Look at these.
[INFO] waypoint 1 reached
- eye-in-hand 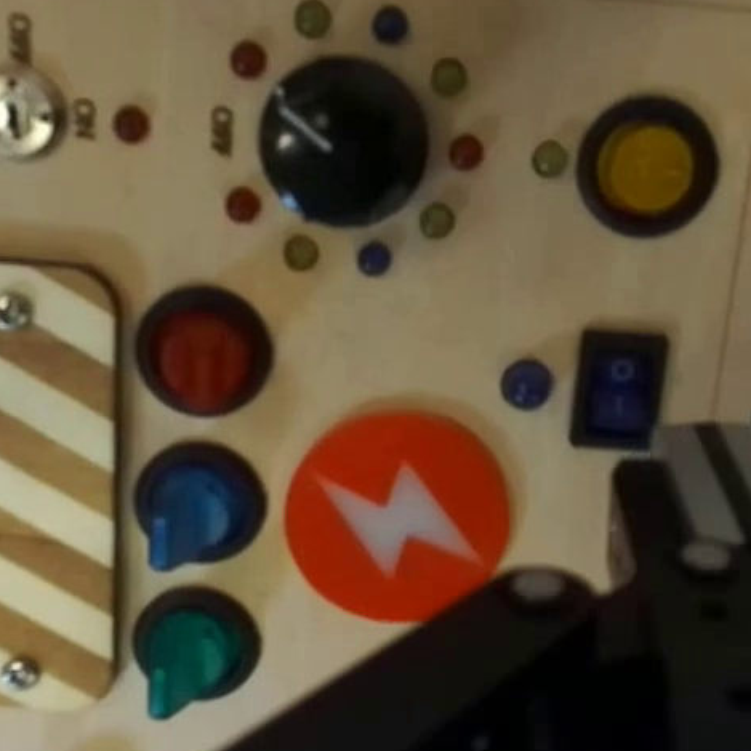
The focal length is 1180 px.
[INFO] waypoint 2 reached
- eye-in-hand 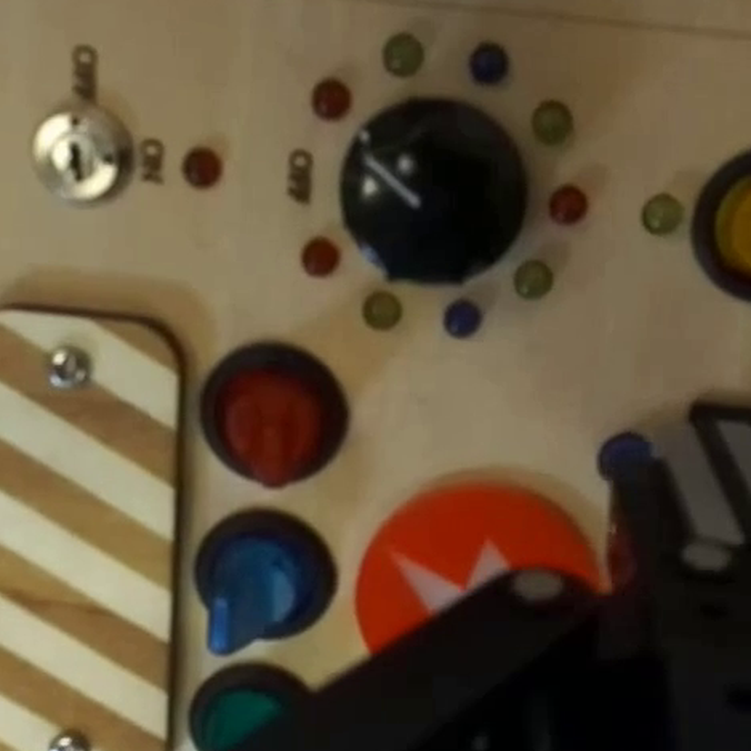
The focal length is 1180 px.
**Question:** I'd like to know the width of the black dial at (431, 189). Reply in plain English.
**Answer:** It's about 1.0 in across.

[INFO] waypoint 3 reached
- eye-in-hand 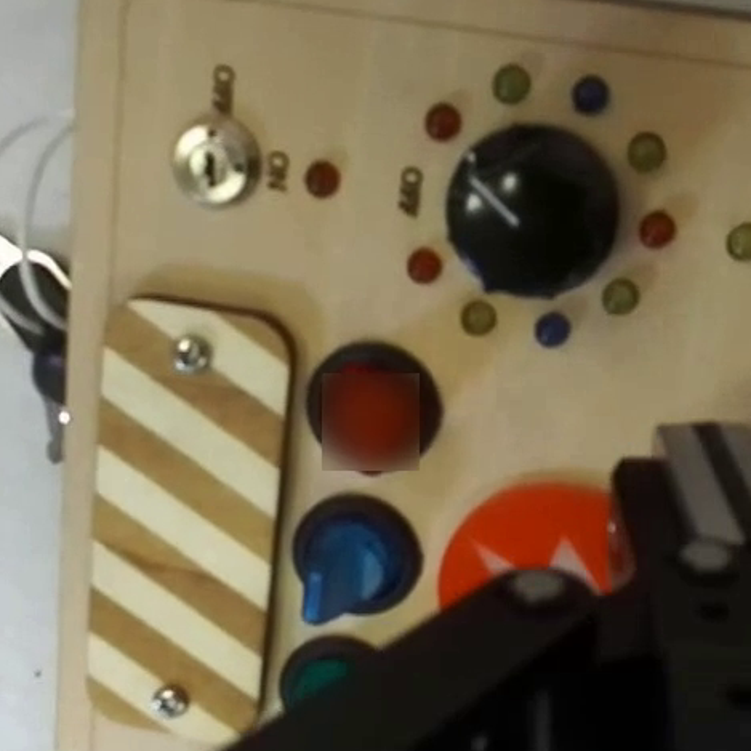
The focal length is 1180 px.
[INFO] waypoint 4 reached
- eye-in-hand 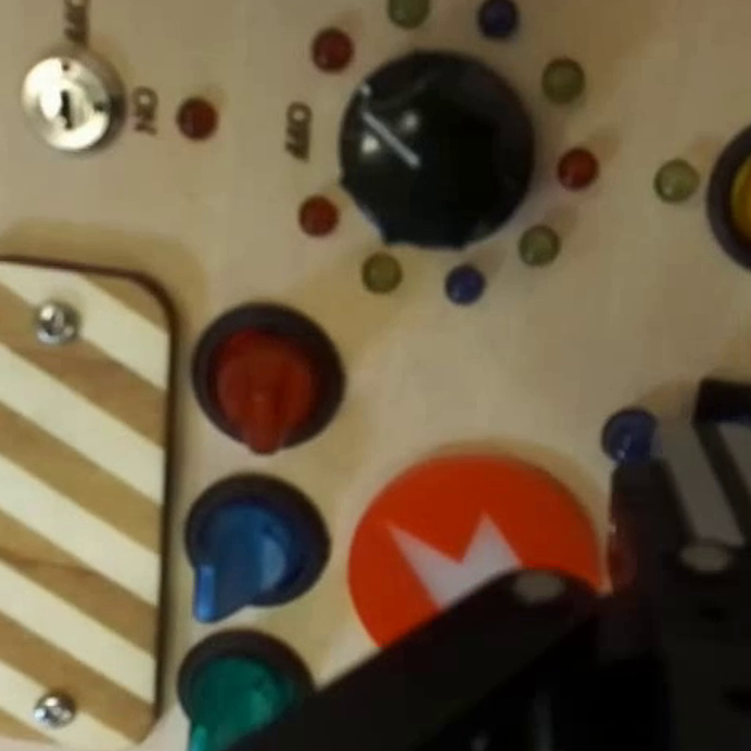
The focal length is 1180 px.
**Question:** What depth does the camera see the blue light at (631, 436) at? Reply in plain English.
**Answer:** Somewhere near 6.9 in.

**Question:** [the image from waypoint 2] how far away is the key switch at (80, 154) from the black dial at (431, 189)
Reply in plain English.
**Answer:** Around 2.0 in.

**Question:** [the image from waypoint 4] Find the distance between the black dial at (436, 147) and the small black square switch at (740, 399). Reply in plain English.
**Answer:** It's about 2.3 in.

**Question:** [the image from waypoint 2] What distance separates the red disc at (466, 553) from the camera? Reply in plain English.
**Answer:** Somewhere near 7.3 in.

